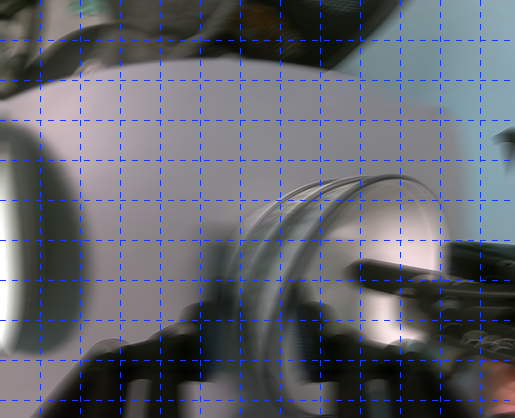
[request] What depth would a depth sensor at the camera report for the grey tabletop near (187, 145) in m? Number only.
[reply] 0.145
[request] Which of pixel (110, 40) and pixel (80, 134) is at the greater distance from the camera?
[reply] pixel (110, 40)
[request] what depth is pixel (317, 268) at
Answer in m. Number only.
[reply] 0.142
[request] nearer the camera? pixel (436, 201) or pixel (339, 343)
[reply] pixel (339, 343)
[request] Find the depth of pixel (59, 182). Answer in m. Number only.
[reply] 0.116
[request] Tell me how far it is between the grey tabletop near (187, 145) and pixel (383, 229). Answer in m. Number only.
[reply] 0.131
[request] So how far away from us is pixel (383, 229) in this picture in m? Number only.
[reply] 0.128
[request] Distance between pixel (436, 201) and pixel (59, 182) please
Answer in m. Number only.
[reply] 0.382
